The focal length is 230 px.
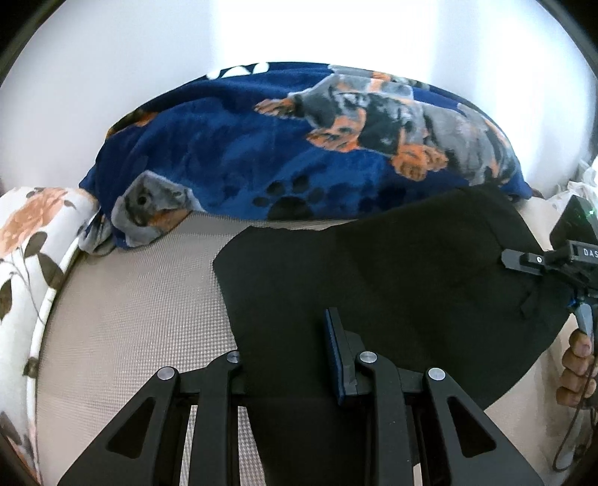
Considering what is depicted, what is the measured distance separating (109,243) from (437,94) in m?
0.53

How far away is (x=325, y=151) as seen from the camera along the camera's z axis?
211 mm

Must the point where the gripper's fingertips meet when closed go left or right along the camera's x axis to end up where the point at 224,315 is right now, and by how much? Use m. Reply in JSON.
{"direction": "left", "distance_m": 0.065}

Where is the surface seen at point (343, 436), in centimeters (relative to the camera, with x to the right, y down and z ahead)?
(1.7, 7.3, 6.9)

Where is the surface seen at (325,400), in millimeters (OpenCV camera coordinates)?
(10, 61, 81)

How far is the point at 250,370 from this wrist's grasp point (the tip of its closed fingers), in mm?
47

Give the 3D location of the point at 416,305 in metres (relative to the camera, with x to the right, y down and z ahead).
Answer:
(0.070, 0.031, 0.124)

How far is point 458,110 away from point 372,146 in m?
0.20

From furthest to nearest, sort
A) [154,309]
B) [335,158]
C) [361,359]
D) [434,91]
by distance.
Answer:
[434,91] → [335,158] → [154,309] → [361,359]

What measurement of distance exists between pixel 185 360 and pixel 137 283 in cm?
11.3

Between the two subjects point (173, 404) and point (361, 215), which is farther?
point (361, 215)

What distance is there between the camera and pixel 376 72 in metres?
0.25

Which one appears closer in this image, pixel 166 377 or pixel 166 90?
pixel 166 377

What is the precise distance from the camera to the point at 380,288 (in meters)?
0.14

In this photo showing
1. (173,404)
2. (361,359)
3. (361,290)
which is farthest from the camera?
(361,290)

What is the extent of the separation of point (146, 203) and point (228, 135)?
124 mm

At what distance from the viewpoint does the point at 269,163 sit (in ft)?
0.69

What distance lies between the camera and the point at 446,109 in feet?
0.76

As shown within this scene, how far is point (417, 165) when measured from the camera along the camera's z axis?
22.4 cm

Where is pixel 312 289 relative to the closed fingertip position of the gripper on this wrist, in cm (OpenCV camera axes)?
(0.8, -1.3, 0.6)

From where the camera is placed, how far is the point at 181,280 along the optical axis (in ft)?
0.69

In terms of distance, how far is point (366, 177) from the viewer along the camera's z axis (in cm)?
22.8

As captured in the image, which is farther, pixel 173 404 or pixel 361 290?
pixel 361 290

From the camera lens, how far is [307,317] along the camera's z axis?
121mm

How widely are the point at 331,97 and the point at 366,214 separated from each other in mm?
144

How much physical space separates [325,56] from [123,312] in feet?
1.37

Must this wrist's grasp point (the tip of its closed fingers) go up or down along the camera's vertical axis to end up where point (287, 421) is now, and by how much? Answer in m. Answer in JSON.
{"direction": "down", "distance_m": 0.033}
